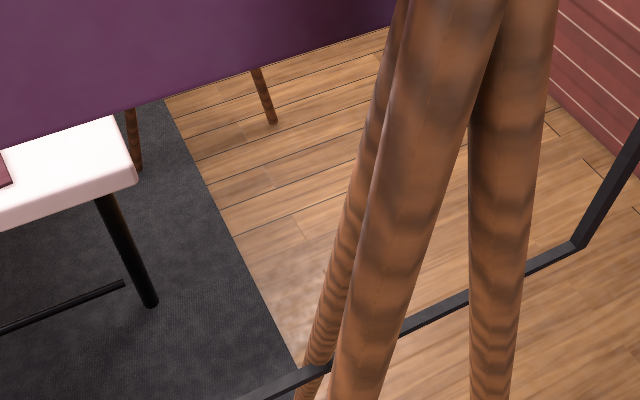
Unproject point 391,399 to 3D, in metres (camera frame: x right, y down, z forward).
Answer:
(0.224, 0.624, 1.912)

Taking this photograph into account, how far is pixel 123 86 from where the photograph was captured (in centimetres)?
36.1

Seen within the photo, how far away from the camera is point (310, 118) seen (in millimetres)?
2674

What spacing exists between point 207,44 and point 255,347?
174.8 centimetres

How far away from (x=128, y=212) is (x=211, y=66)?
208.4cm

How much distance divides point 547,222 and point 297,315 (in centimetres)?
102.2

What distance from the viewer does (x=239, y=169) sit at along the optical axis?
8.182 feet

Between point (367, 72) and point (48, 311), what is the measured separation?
1.720 m

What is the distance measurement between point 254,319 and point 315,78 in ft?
4.098

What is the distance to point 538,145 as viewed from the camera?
0.368 meters

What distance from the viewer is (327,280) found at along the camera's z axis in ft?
2.254

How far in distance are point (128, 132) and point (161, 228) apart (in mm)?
387

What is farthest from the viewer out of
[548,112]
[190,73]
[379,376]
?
[548,112]

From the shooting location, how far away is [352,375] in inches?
18.53

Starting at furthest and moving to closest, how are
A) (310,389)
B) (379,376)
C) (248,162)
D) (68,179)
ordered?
(248,162)
(68,179)
(310,389)
(379,376)

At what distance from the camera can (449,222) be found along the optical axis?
91.74 inches

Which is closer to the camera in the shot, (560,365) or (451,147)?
(451,147)

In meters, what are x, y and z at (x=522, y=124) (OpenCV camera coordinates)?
(0.112, -0.042, 0.340)

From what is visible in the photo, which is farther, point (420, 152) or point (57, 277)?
point (57, 277)

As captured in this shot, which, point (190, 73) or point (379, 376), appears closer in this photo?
point (190, 73)

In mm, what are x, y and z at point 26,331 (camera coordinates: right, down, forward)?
(-982, 440, 2046)

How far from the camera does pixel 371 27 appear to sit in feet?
1.377

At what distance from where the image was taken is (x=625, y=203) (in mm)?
2386
